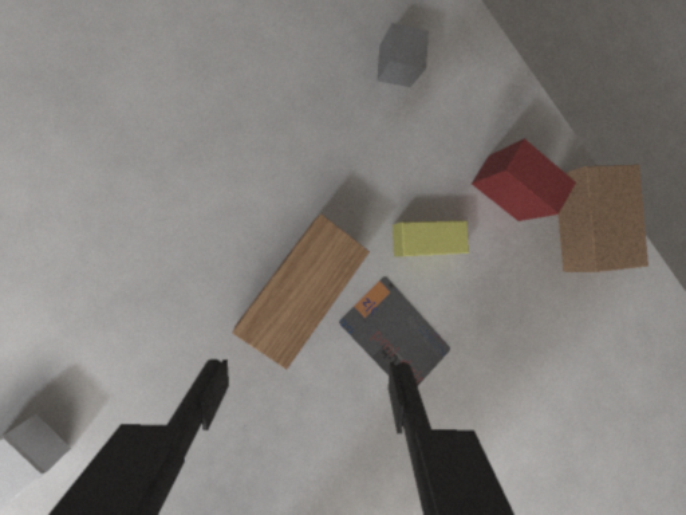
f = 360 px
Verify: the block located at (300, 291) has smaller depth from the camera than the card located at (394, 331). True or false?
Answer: true
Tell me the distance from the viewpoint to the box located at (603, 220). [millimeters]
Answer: The depth is 304 mm.
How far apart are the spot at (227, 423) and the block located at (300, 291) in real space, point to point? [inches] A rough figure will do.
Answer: Around 5 in, point to point.
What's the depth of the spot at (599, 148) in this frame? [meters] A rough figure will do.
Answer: It's about 1.19 m away.
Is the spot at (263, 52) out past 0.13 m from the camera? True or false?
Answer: true
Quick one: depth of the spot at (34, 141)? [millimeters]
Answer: Maybe 243 mm.
